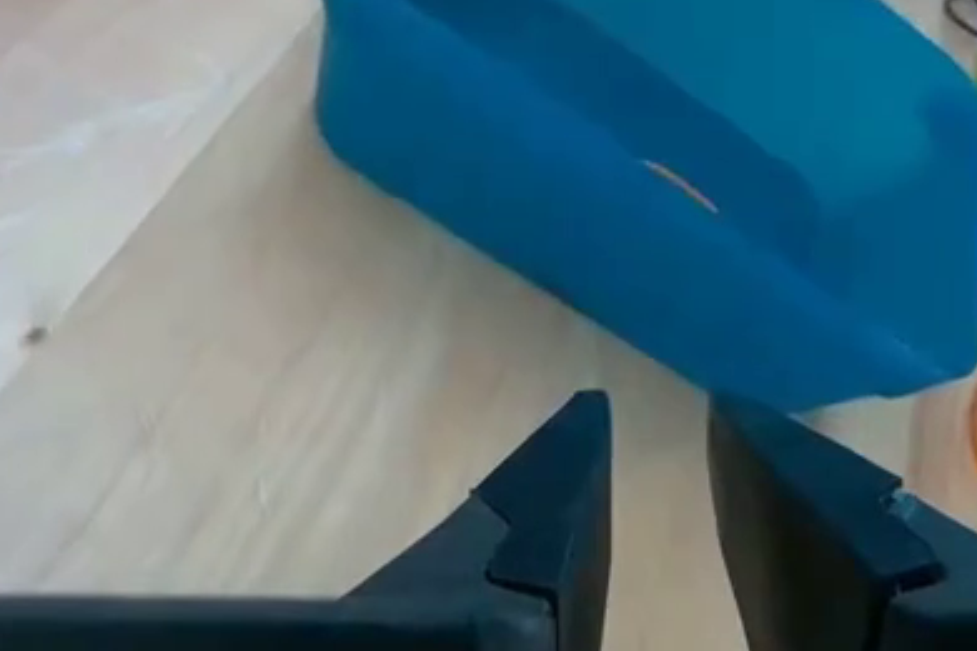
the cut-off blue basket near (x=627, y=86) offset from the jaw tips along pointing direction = 19.3 cm.
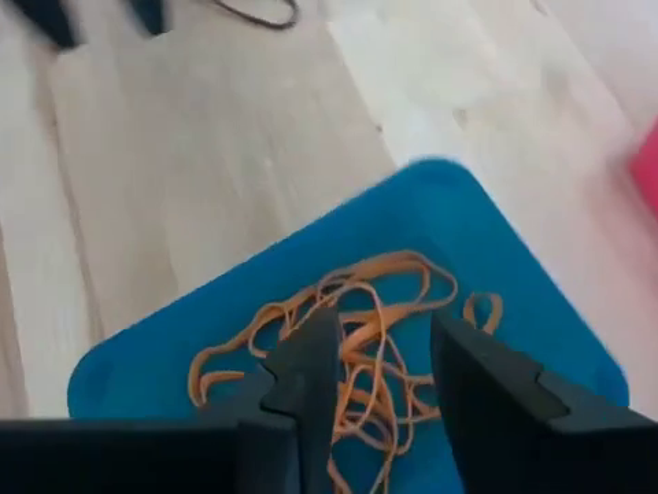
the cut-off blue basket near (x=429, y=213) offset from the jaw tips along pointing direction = 12.2 cm.
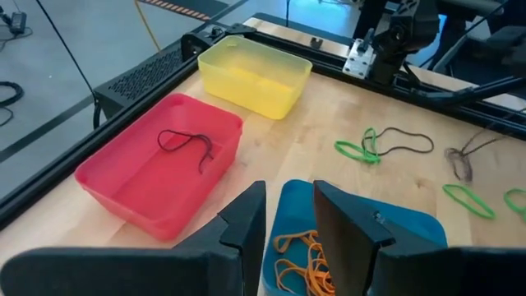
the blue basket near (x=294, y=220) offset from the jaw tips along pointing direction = 20.0 cm.
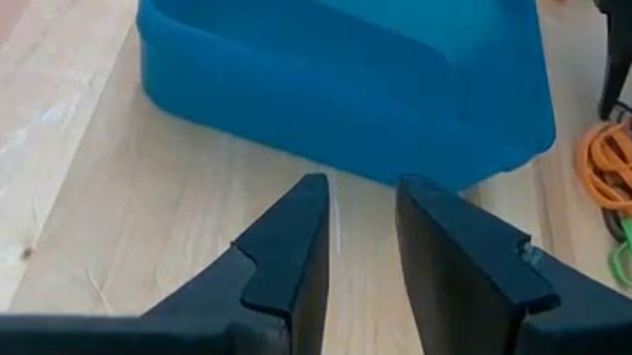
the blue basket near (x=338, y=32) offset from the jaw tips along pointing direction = 22.6 cm.
